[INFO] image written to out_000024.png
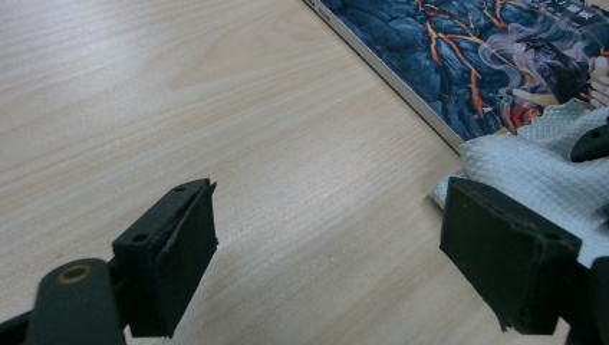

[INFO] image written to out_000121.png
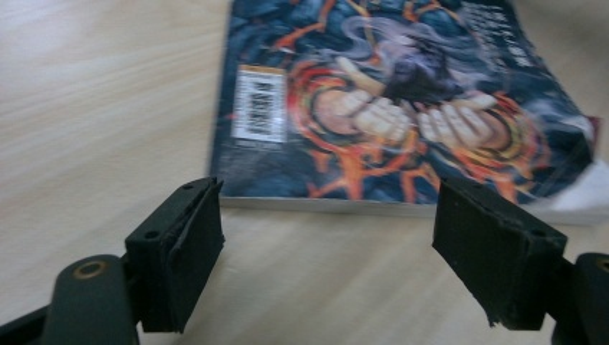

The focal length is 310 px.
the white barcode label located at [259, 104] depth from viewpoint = 130 millimeters
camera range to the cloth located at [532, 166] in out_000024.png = 122 millimeters
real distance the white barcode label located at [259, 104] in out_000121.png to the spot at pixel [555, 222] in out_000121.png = 148 millimeters
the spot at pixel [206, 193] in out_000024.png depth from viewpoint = 84 millimeters
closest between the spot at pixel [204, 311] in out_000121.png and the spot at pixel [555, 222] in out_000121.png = the spot at pixel [204, 311] in out_000121.png
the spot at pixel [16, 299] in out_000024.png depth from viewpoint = 104 millimeters
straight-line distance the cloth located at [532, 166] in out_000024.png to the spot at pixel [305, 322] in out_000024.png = 107 millimeters
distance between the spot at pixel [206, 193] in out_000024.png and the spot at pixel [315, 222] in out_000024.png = 60 millimeters
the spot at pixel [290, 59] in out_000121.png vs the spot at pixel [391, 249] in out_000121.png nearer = the spot at pixel [391, 249] in out_000121.png
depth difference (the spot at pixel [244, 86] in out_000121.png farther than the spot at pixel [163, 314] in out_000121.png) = 70 millimeters
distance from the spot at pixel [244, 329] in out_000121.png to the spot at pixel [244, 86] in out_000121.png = 94 millimeters
